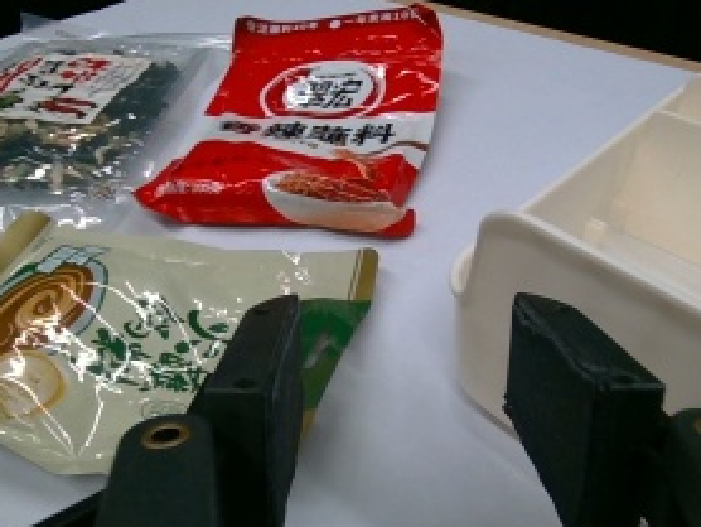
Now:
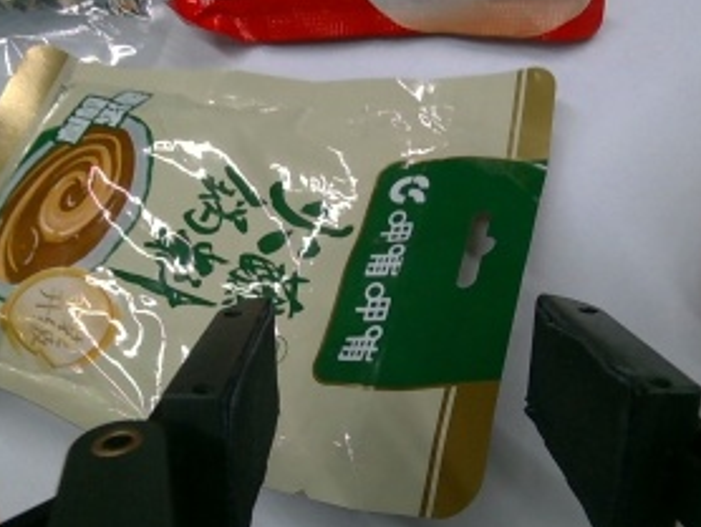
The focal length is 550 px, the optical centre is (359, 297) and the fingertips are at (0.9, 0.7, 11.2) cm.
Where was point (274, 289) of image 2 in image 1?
[182, 376]
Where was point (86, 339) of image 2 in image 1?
[38, 399]
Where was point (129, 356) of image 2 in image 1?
[70, 413]
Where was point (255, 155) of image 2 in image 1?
[181, 291]
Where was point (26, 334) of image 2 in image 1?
out of view
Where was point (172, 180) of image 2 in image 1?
[118, 303]
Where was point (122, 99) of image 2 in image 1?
[88, 249]
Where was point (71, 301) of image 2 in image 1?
[31, 373]
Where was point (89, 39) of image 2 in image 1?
[68, 211]
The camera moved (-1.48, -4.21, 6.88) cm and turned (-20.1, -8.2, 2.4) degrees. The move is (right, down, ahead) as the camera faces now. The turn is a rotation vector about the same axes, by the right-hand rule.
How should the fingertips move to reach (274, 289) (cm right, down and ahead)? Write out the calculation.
Match in image 1: (182, 376)
Lens distortion: small
With the camera's turn undone = (182, 376) rotated by (20.1, 8.2, -2.4) degrees = (264, 187)
Parallax in y = 187 - 289 = -102 px
Pixels from centre = 187 - 297 = -110 px
Depth = (focal length · move down - pixels from centre · move ahead) / parallax = (550 · (-4.21) - (-110) · 6.88) / (-102) = (-2315.5 - (-756.8)) / (-102) = -1558.7 / (-102) = 15.3 cm
Right of the camera = (x - centre x) · depth / focal length = (274 - 359) · 15.3 / 550 = -2.4 cm
Down from the camera = (y - centre y) · depth / focal length = (289 - 297) · 15.3 / 550 = -0.2 cm
From the fingertips = (right, down, depth) - fingertips = (-2.4, -0.2, 15.3) - (0.9, 0.7, 11.2) = (-3.3, -0.9, 4.1) cm
Is that point where the fingertips would close? no
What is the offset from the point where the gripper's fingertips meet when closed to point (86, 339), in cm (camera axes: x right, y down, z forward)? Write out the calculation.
Match in image 1: (38, 399)
Lens distortion: small
With the camera's turn undone = (38, 399) rotated by (20.1, 8.2, -2.4) degrees = (138, 214)
Parallax in y = 214 - 339 = -125 px
Pixels from centre = 214 - 297 = -83 px
Depth = (focal length · move down - pixels from centre · move ahead) / parallax = (550 · (-4.21) - (-83) · 6.88) / (-125) = (-2315.5 - (-571.04)) / (-125) = -1744.46 / (-125) = 14.0 cm
Right of the camera = (x - centre x) · depth / focal length = (86 - 359) · 14.0 / 550 = -6.9 cm
Down from the camera = (y - centre y) · depth / focal length = (339 - 297) · 14.0 / 550 = 1.1 cm
From the fingertips = (right, down, depth) - fingertips = (-6.9, 1.1, 14.0) - (0.9, 0.7, 11.2) = (-7.8, 0.4, 2.8) cm
Is that point where the fingertips would close? no
